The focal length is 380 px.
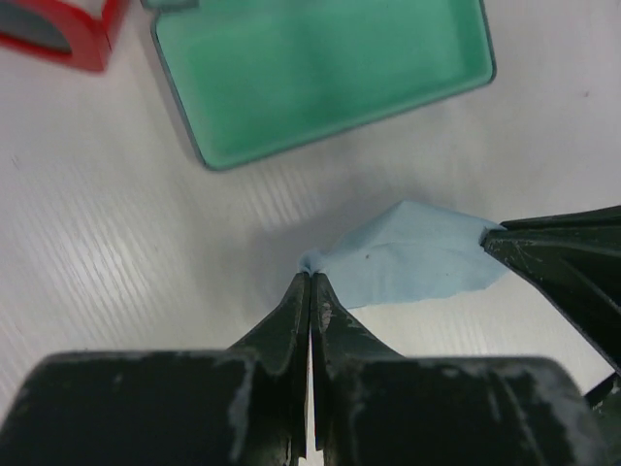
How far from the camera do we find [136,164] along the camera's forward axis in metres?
0.164

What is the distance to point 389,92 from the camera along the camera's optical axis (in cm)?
19.5

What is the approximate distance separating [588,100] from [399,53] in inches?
5.66

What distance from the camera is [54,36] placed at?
0.134m

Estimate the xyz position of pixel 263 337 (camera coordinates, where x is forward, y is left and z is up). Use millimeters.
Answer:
(85, 12, -24)

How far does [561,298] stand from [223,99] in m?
0.168

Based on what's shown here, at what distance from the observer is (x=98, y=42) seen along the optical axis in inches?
5.33

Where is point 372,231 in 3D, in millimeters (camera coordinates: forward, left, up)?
(180, -26, 0)

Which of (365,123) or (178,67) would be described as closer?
(178,67)

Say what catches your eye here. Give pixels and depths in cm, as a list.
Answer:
- open case (320,78): 18.2 cm

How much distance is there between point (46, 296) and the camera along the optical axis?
0.158 m

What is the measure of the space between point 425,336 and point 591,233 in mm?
111

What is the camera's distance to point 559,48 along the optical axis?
231 millimetres

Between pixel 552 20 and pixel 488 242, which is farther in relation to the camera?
pixel 552 20

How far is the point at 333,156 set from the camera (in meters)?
0.192

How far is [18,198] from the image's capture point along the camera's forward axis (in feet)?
0.497

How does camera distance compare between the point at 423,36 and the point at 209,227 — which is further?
the point at 423,36

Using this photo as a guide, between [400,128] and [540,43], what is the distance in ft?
0.364
